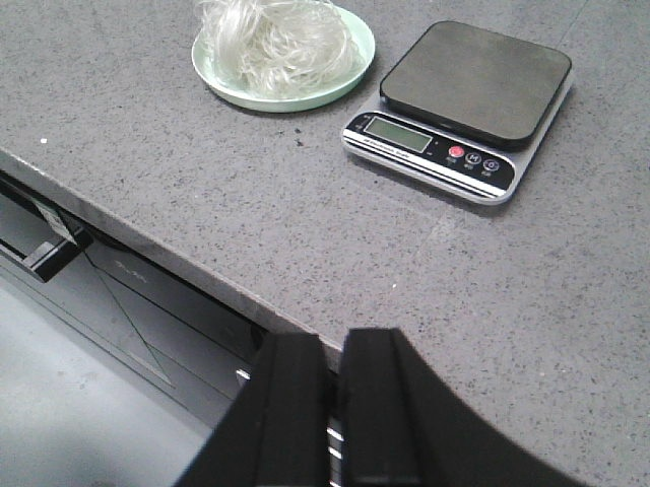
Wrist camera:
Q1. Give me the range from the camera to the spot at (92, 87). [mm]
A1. I'd say 504 mm.

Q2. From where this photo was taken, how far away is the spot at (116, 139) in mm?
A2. Depth: 456 mm.

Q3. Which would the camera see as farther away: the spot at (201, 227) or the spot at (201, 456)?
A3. The spot at (201, 227) is further away.

